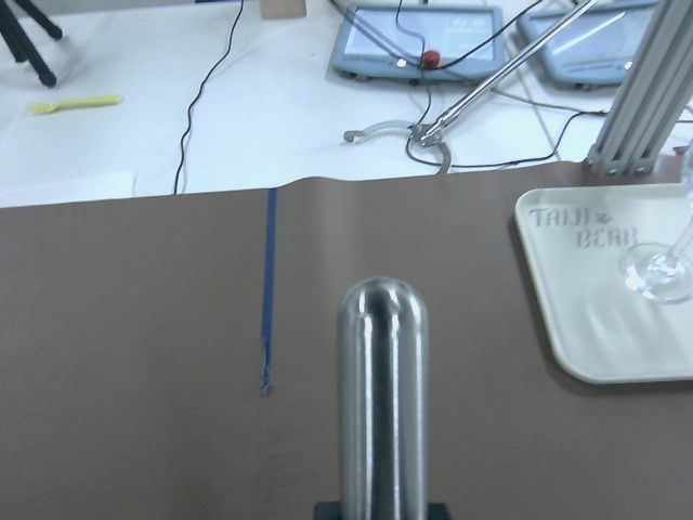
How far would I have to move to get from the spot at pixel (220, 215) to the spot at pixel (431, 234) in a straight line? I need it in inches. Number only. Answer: 9.1
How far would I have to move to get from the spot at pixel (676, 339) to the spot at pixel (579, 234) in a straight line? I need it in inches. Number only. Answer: 5.3
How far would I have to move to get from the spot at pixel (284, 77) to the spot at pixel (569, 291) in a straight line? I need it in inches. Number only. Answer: 25.6
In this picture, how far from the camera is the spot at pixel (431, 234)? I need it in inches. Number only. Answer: 20.9
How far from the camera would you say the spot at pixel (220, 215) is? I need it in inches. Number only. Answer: 22.0
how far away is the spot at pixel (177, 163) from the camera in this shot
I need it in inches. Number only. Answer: 30.8
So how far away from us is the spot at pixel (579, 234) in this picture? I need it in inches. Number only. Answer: 20.6
